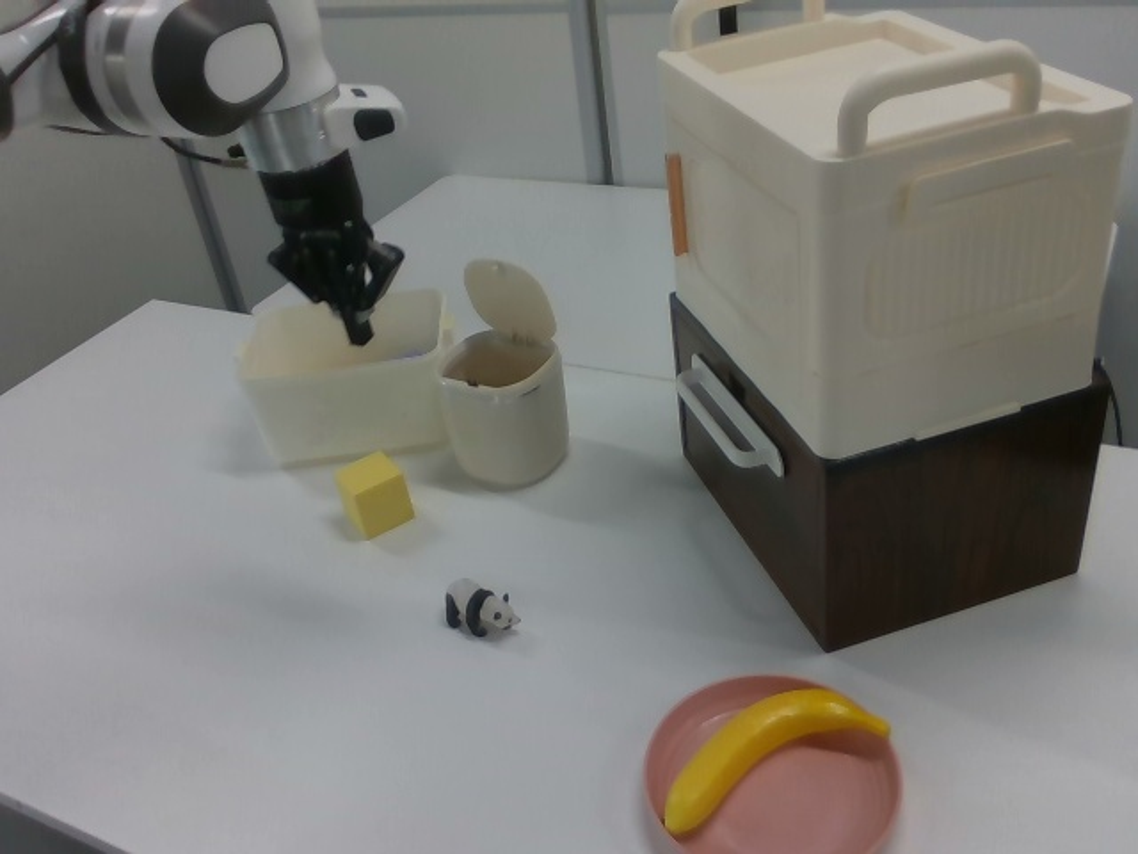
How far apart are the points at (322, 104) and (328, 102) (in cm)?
0.6
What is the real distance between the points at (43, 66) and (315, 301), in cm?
28.3
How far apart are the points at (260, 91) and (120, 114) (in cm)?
9.6
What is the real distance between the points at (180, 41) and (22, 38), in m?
0.126
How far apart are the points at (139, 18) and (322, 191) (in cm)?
18.9
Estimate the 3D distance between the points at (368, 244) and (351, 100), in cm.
11.7
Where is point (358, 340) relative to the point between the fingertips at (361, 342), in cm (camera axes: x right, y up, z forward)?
0.0, 0.0, -1.5
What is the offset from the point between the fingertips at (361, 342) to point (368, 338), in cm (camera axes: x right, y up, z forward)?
0.9, 0.2, -1.4
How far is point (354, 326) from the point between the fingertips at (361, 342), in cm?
2.7
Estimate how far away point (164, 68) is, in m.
0.699
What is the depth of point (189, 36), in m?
0.700
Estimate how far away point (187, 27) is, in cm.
70.0
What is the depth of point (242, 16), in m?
0.727
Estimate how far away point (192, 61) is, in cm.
70.3
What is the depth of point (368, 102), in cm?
84.0
